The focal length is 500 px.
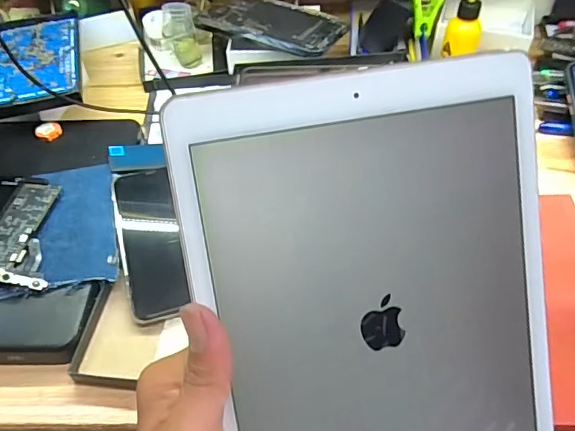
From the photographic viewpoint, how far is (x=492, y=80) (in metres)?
0.231

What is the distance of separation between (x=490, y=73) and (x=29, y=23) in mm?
534

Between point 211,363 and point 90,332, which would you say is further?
point 90,332

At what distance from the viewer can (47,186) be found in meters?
0.425

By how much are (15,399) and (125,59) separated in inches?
16.13

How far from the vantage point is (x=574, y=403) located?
1.100 feet

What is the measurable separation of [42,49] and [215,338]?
45.1 cm

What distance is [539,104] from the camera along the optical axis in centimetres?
51.5

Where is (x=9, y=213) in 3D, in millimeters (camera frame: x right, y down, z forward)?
(-231, -2, 404)

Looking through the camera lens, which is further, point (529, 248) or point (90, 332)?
point (90, 332)

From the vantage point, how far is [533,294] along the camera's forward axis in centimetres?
24.8

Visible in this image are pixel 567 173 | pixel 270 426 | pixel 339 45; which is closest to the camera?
pixel 270 426

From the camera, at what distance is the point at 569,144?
0.482 meters

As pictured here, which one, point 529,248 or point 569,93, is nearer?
point 529,248

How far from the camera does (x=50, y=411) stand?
338mm

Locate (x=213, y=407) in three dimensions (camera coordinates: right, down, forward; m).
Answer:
(-0.030, 0.078, 0.201)

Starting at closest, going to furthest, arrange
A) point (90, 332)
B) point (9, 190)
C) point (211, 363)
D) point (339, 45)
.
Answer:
point (211, 363)
point (90, 332)
point (9, 190)
point (339, 45)

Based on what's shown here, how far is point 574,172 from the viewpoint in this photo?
46.5cm

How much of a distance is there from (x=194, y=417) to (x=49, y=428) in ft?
0.628

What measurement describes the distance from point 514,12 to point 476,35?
0.140 metres

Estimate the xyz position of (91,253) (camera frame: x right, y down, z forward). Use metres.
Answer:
(-0.157, 0.030, 0.392)

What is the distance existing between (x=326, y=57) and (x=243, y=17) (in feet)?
0.356

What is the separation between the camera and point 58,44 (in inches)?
20.69
